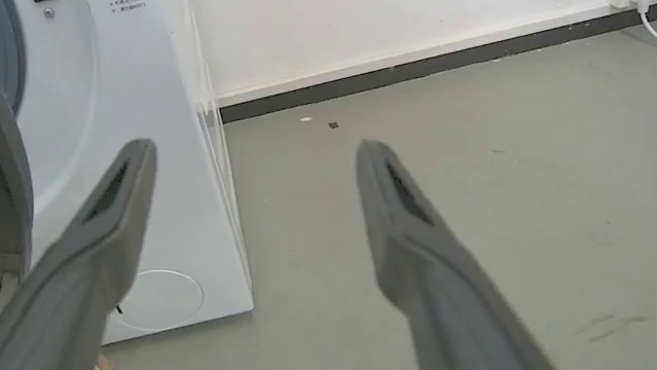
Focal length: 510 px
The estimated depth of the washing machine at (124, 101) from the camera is 44 cm.
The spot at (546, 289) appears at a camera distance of 70 cm.
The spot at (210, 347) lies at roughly 66 cm from the camera.
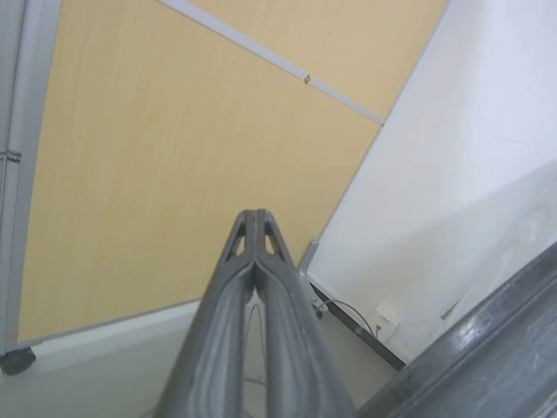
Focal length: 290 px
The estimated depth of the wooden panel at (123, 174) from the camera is 51 cm.
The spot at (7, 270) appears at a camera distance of 45 cm.
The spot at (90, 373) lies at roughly 63 cm from the camera.
